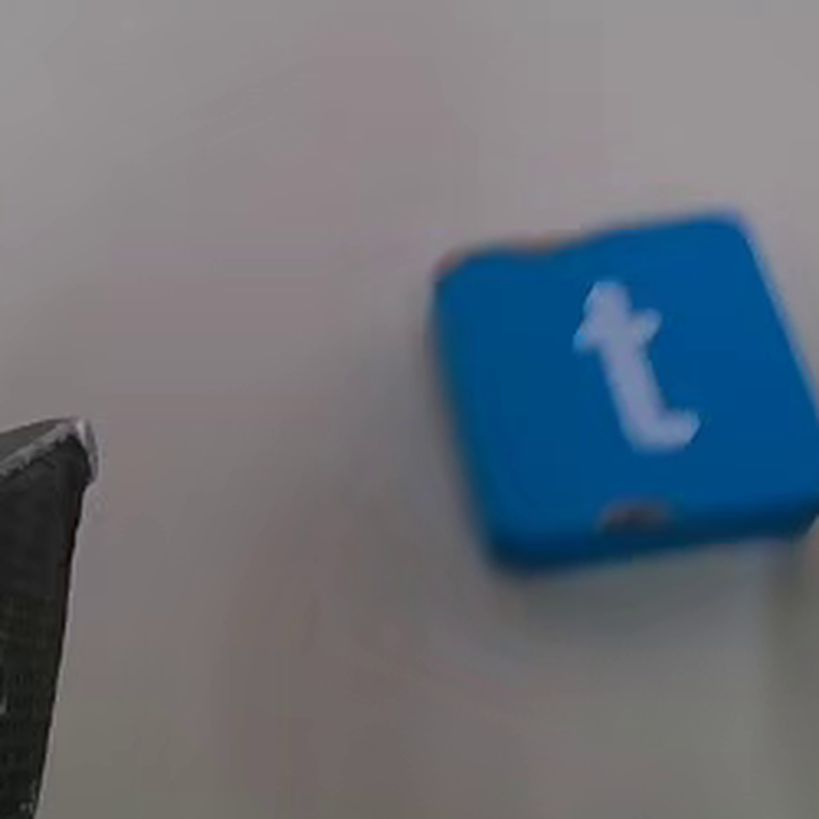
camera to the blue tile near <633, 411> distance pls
About 0.105 m.
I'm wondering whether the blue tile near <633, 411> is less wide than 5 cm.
Yes.
